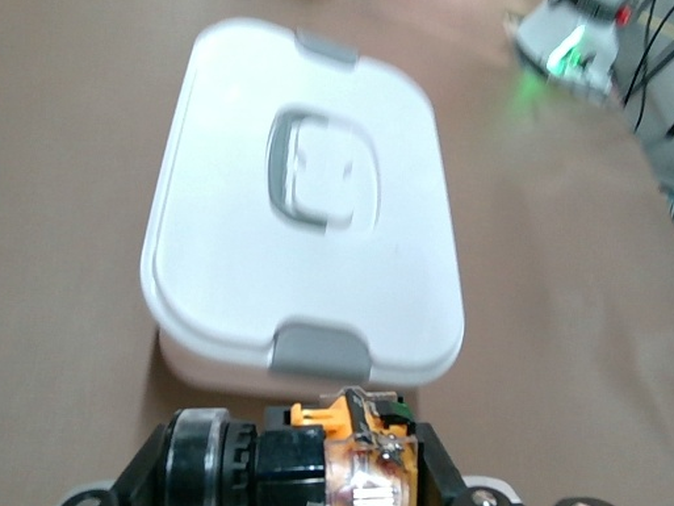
Which one is deeper in the image, the orange switch near (x=331, y=418) or pixel (x=233, y=346)? Reply in plain English.
Pixel (x=233, y=346) is more distant.
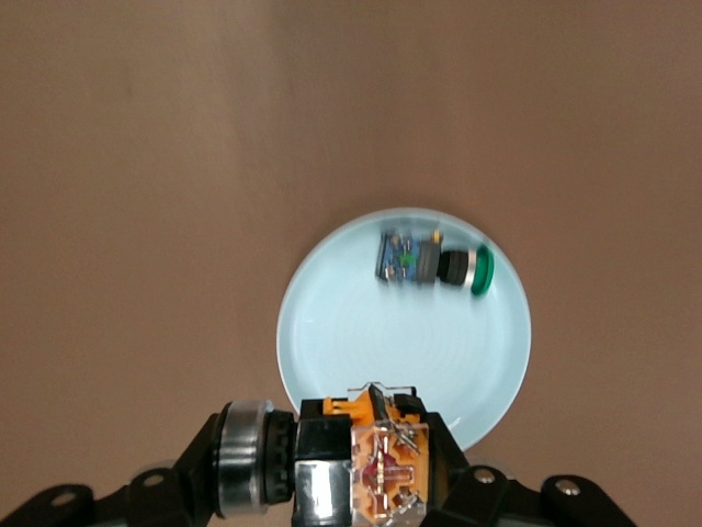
Which one is deeper in the image, the blue-and-green component near (x=433, y=262) or the small orange switch near (x=378, y=462)? Reply in plain English.
The blue-and-green component is more distant.
